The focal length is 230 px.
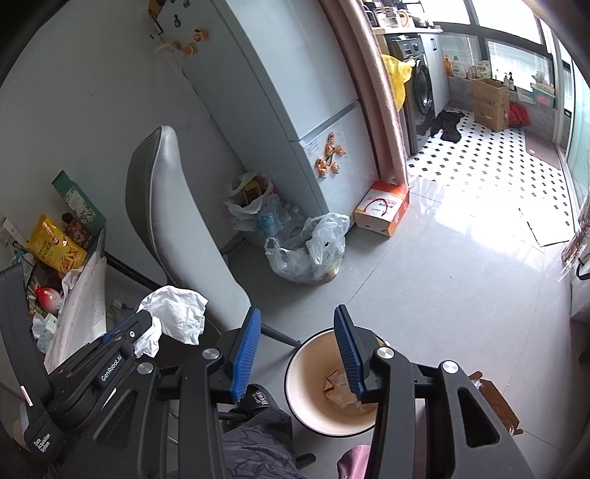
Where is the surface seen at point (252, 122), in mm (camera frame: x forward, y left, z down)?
(785, 168, -521)

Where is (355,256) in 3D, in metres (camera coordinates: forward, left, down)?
(1.058, -0.288, 0.017)

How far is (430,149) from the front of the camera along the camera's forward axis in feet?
4.368

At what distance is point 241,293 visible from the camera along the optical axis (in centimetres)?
60.8

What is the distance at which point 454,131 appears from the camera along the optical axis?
1.349 metres

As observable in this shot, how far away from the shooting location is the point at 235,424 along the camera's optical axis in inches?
26.34

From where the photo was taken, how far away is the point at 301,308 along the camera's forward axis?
1.002 meters

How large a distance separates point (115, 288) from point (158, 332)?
1192 mm

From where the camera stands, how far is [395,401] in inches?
2.09

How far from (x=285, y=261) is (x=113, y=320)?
1.052 metres

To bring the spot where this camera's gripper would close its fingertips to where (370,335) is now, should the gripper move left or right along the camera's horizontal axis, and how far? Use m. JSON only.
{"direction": "right", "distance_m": 0.032}

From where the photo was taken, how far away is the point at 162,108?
2.509ft

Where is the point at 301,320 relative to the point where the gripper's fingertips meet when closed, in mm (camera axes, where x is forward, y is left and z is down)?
(838, -28, 259)

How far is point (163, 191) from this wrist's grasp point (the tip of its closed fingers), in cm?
30.6

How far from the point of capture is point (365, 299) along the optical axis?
906mm

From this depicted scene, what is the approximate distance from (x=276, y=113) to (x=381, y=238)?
74.4 cm

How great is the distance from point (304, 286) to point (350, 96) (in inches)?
35.64

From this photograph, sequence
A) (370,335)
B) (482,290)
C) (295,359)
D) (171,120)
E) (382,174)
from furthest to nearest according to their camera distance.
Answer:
(382,174)
(171,120)
(482,290)
(295,359)
(370,335)

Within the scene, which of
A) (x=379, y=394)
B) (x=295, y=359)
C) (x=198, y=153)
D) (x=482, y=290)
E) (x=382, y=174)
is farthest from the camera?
(x=382, y=174)

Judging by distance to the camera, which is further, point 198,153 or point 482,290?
point 198,153

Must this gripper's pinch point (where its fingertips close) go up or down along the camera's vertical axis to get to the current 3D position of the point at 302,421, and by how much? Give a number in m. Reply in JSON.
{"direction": "down", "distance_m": 0.306}

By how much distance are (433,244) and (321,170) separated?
615 millimetres

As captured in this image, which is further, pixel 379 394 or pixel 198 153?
pixel 198 153

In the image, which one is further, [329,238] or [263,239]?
[263,239]

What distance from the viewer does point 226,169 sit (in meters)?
1.131

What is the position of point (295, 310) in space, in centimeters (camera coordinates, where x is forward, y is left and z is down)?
(100.6, -0.5, 25.9)

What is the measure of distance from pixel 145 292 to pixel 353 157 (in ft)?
4.322
